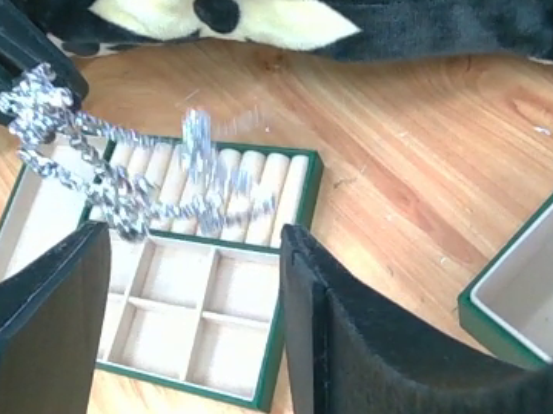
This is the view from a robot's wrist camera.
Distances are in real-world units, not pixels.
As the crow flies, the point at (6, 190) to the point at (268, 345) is 0.25 m.
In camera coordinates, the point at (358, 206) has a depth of 0.41 m.
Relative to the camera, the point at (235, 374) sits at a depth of 0.39 m.
